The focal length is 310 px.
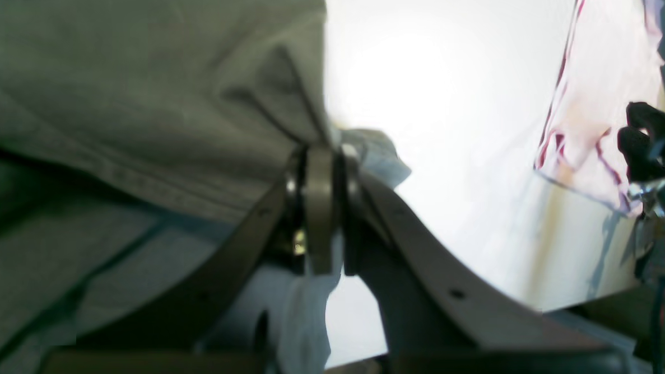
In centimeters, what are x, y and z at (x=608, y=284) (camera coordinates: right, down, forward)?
(80.2, 28.5, 89.2)

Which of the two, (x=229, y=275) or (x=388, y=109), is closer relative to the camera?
(x=229, y=275)

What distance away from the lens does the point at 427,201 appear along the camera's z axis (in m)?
0.30

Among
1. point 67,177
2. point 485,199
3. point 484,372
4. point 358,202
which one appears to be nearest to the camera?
point 484,372

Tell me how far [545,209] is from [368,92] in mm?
427

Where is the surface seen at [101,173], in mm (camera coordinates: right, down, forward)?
(-99, -6, 130)

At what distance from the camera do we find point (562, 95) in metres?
0.44

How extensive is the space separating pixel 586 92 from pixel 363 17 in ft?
1.60

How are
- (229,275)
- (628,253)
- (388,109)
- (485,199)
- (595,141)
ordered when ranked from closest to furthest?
(229,275), (388,109), (485,199), (595,141), (628,253)

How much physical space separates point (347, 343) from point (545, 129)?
15.53 inches

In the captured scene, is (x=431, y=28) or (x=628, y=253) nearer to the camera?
(x=431, y=28)

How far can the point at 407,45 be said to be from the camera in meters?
0.24

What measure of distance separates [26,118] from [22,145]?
0.01 meters

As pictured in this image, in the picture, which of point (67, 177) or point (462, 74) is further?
point (462, 74)

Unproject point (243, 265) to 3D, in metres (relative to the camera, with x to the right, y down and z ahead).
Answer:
(-0.019, 0.016, 0.064)

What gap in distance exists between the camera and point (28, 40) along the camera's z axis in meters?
0.11

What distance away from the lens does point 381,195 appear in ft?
0.30

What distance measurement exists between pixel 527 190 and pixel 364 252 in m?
0.44

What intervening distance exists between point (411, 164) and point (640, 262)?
1.39 m

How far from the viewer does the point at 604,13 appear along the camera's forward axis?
48.9cm

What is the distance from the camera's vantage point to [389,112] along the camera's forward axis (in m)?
0.24

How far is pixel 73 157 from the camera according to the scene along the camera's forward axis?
125mm

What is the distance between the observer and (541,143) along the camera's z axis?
1.423ft
